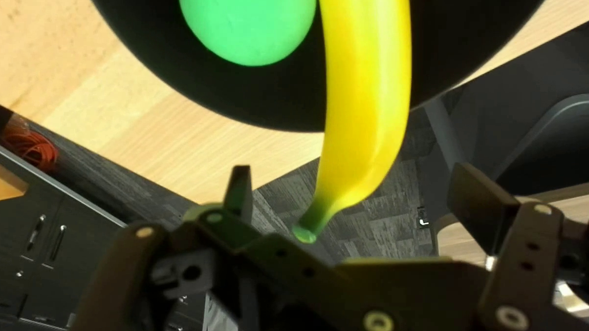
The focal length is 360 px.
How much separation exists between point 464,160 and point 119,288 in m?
0.993

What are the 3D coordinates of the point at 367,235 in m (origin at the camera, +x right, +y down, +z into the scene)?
(0.480, 0.460, 2.340)

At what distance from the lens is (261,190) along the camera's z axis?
1.845 m

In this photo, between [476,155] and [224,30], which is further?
[476,155]

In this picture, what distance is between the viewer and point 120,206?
192.5cm

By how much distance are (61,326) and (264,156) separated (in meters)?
1.494

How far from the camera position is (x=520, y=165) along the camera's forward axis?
1072 mm

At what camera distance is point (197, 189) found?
0.334 metres

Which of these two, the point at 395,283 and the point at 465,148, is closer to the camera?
the point at 395,283

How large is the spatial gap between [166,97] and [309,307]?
21.2cm

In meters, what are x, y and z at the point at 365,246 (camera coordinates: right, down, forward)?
(0.491, 0.557, 2.458)

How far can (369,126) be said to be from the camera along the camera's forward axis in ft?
0.482

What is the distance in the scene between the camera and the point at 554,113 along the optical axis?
0.913m

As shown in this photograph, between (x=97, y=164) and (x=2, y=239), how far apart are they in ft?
1.575

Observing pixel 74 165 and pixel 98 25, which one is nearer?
pixel 98 25

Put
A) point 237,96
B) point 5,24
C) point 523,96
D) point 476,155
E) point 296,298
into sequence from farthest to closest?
point 476,155
point 523,96
point 5,24
point 237,96
point 296,298

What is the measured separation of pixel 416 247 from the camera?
2.519m

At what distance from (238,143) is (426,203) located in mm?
1548

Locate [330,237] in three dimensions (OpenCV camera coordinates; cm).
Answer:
(23.3, 47.2, 233.8)

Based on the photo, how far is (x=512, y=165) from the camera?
106.7 cm

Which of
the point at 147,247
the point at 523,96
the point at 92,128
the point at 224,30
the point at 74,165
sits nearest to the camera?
the point at 147,247

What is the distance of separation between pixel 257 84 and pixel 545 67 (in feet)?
3.654

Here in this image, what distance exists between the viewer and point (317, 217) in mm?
155
